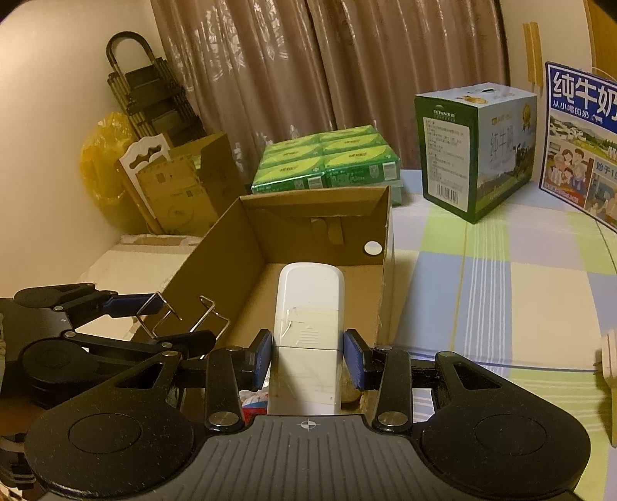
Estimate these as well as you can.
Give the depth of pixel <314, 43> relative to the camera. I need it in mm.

1088 millimetres

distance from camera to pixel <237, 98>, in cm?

145.9 centimetres

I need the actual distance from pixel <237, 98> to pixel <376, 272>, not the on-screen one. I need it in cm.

154.3 centimetres

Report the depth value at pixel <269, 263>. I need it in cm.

47.2 centimetres

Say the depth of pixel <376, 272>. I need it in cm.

40.2 centimetres

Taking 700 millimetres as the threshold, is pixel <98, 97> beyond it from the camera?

Yes

